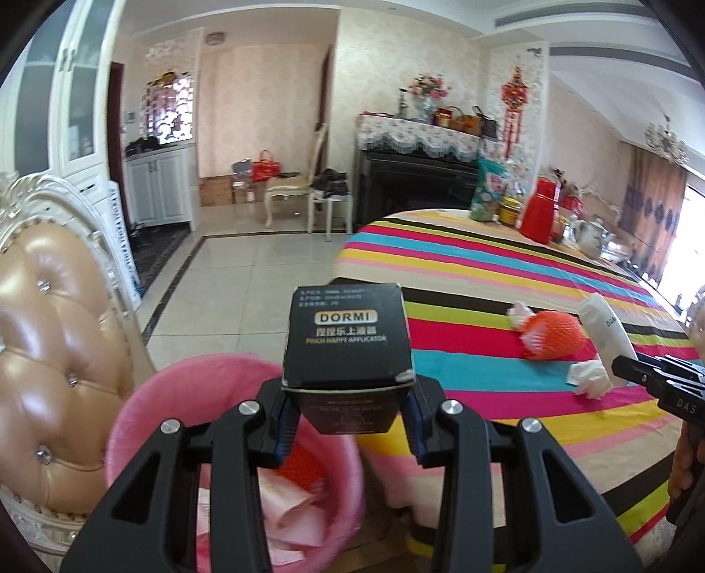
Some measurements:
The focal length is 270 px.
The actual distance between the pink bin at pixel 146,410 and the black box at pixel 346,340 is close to 10.4 inches.
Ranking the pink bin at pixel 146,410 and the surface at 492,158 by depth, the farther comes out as the surface at 492,158.
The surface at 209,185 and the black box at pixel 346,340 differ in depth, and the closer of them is the black box at pixel 346,340.
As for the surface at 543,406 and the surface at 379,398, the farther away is the surface at 543,406.
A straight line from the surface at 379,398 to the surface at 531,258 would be 31.3 inches long.
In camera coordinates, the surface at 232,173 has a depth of 137.3 inches.
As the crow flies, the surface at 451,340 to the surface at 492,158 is 113.0 inches.
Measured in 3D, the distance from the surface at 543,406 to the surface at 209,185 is 161.2 inches.
